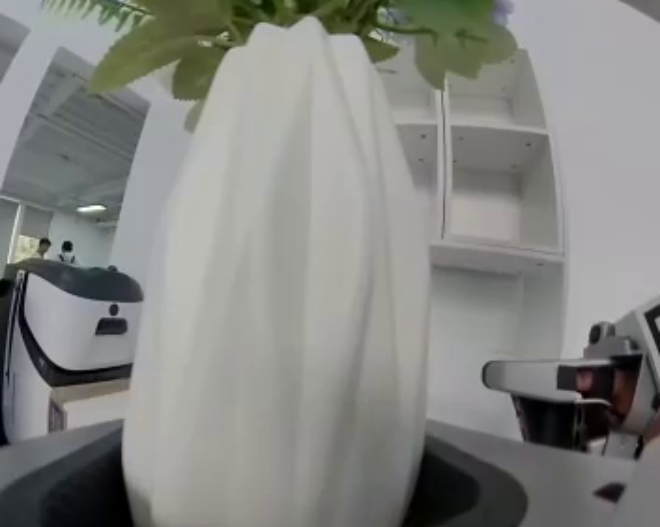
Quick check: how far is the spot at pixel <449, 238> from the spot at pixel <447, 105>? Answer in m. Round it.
0.37 meters
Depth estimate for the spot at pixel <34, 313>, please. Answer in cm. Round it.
68 centimeters
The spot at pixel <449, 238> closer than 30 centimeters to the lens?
nope
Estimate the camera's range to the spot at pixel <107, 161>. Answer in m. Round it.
2.69 meters
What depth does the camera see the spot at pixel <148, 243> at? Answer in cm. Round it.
134 centimeters
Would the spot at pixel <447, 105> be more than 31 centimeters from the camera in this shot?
yep
